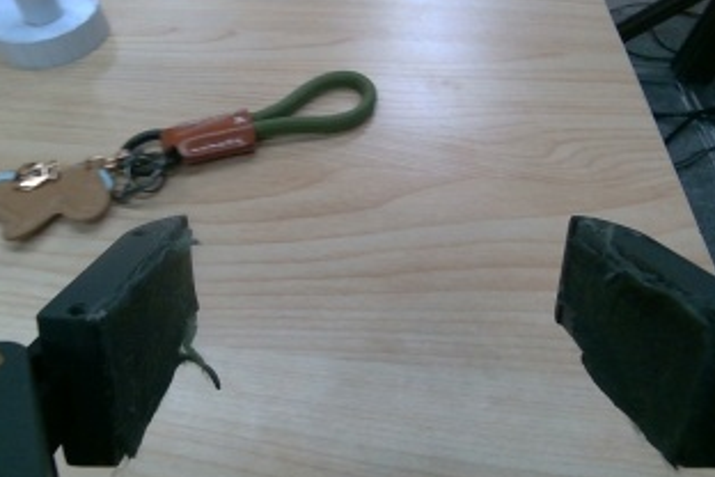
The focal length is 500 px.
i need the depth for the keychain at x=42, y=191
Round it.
0.20 metres.
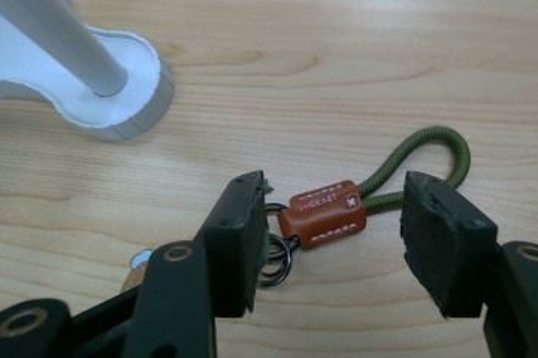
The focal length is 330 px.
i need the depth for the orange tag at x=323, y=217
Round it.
0.15 metres.
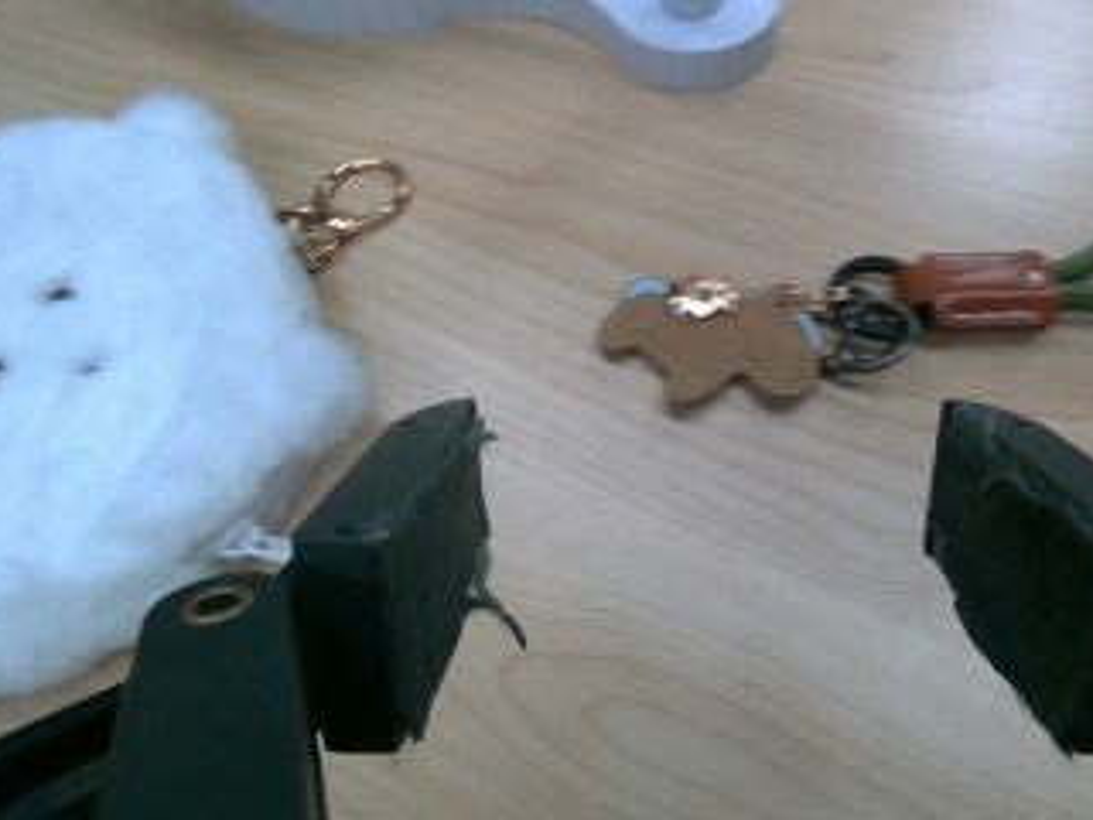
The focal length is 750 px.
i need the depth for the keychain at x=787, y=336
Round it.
0.20 metres.
